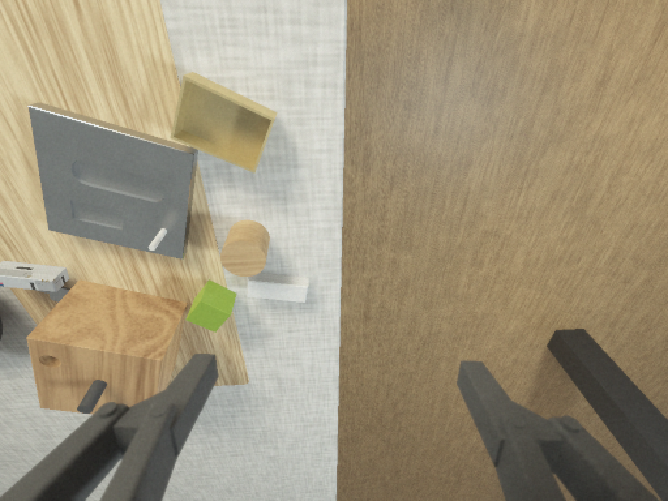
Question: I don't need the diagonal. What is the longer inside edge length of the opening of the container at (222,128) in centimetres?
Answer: 6 centimeters

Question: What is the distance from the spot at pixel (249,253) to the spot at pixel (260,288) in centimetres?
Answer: 6 centimeters

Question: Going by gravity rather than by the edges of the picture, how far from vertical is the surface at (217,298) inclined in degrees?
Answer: 0 deg

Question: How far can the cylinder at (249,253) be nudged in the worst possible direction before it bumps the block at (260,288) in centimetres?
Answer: 2 centimeters

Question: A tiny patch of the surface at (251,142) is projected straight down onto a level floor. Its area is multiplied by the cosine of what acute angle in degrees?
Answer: 0 deg

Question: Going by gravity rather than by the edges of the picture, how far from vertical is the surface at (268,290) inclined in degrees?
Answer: 89 deg

